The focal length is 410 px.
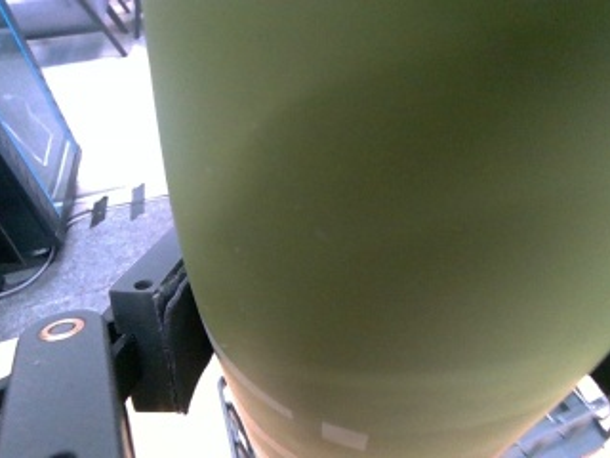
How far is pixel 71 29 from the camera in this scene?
7.892ft

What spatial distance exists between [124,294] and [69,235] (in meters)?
1.603

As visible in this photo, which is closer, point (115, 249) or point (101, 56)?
point (115, 249)

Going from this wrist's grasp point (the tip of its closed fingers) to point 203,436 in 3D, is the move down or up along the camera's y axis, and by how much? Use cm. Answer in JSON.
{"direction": "down", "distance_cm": 14.4}

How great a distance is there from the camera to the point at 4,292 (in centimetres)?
127.1

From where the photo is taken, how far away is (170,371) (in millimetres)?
78

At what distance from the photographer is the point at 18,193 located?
1.230 metres

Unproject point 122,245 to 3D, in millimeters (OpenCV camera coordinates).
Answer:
(-606, 54, 1427)

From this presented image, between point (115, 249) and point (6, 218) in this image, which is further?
point (115, 249)

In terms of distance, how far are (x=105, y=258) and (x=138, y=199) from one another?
0.305 meters

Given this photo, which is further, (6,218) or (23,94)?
(23,94)

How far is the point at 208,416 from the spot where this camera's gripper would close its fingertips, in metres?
0.260

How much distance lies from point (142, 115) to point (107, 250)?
979 millimetres

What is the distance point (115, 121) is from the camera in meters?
2.099

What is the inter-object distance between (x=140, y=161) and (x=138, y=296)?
6.214 feet

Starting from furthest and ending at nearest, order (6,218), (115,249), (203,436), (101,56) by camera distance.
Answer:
1. (101,56)
2. (115,249)
3. (6,218)
4. (203,436)

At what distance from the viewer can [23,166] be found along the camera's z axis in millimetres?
1270

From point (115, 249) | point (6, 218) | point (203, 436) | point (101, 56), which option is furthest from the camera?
point (101, 56)

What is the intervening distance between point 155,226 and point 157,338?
4.919 feet

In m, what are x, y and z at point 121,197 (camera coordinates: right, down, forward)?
(-0.699, -0.120, 1.629)

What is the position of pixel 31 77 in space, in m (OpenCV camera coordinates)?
(-0.994, -0.554, 1.571)

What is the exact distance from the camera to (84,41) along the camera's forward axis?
262.1 centimetres

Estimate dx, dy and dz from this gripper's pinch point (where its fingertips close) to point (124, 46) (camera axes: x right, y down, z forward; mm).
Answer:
(-1196, -1202, 2672)

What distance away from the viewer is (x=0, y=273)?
4.326 feet

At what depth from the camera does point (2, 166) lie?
3.824 ft

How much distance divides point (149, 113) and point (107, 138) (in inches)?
10.51
